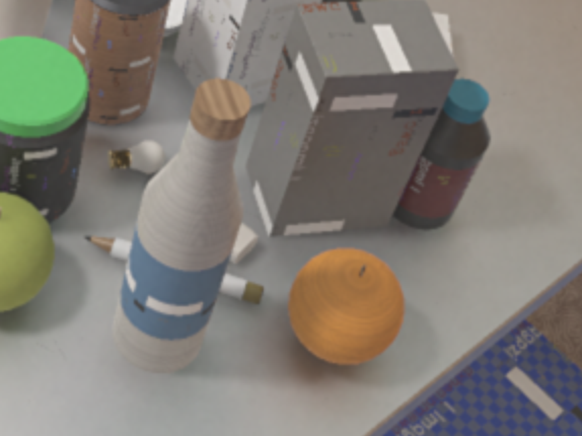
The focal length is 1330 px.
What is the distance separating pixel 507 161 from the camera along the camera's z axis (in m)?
1.05

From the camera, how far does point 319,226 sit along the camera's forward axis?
95.8 centimetres

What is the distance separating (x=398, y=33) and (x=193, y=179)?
20.5 cm

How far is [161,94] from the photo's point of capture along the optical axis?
39.87 inches

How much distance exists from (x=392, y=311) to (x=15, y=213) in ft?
0.81

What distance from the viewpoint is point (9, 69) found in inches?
33.11

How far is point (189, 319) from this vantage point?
2.683 ft

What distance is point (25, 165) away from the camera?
2.769 feet

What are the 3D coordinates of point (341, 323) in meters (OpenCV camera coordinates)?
(0.032, 0.066, 0.849)

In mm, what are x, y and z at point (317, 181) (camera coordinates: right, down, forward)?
(18, -25, 912)

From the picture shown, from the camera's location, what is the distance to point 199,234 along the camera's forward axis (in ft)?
2.47

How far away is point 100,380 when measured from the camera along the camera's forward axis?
849 millimetres
